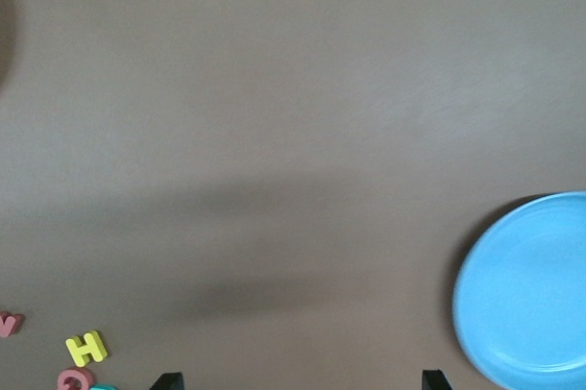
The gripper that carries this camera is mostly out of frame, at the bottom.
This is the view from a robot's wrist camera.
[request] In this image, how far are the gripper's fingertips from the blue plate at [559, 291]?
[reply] Around 0.316 metres.
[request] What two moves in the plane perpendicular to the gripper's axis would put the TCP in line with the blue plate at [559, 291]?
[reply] Right by 0.231 metres; down by 0.024 metres.
